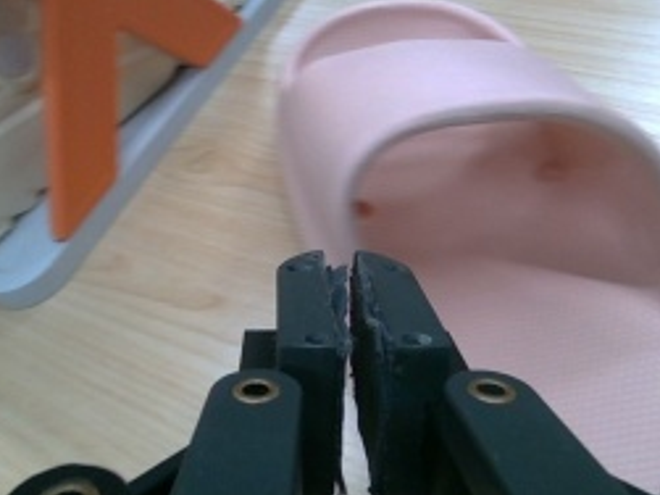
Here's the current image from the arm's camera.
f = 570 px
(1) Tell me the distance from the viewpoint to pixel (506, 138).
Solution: 0.212 metres.
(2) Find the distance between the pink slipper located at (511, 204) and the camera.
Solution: 0.206 metres.
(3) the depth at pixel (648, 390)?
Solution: 0.165 metres.
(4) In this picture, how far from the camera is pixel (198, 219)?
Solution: 0.236 metres.
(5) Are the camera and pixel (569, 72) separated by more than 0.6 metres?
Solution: No.
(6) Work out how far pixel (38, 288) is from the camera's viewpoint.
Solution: 0.218 metres.
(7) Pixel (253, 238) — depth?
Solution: 0.225 metres.
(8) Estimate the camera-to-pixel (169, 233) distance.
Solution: 0.233 metres.
